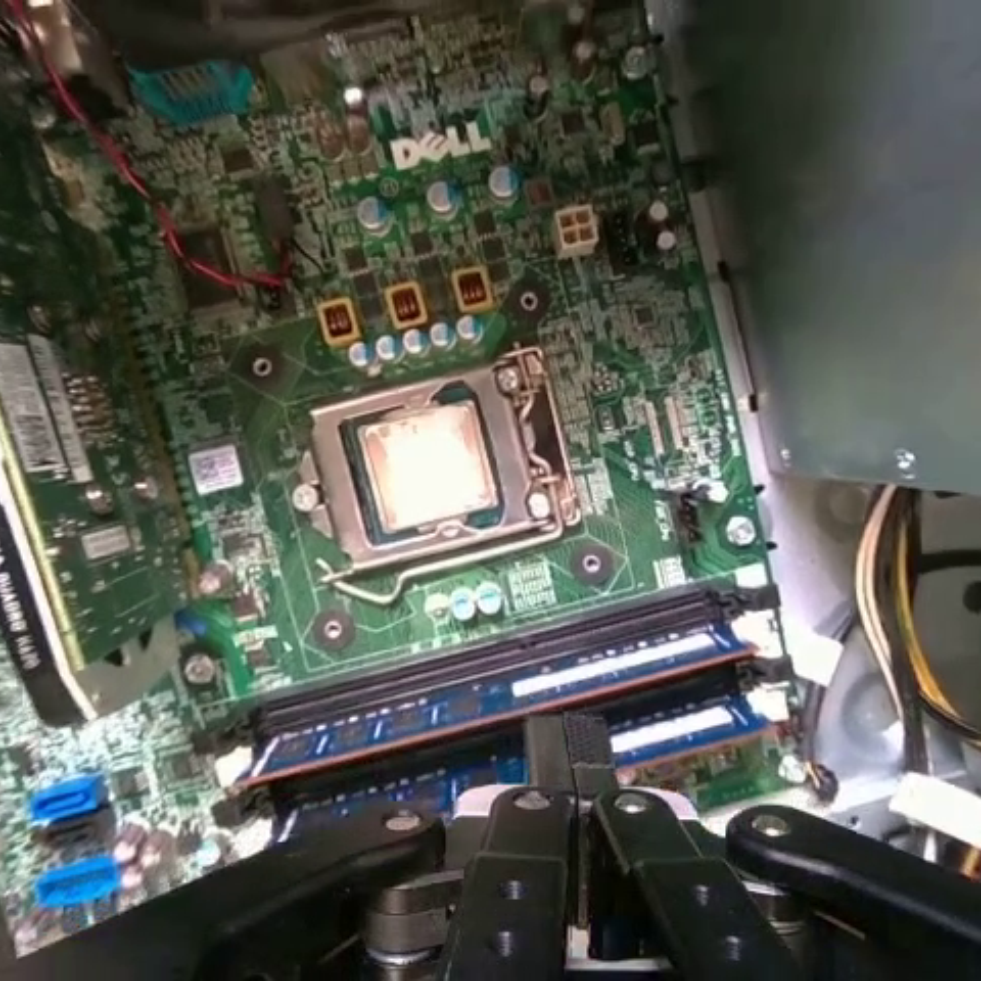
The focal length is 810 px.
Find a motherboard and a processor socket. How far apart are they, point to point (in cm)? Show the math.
Motherboard: at (330, 325), depth ~ 21.6 cm
Processor socket: at (422, 471), depth ~ 22.0 cm
Gap across the image ~ 4.6 cm
Depth gap = 22.0 - 21.6 = 0.4 cm
Total distance = sqrt(gap across the image**2 + depth gap**2) = sqrt(4.6**2 + 0.4**2) = 4.6 cm
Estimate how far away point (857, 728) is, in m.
0.249
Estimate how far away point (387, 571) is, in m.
0.225
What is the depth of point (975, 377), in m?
0.134
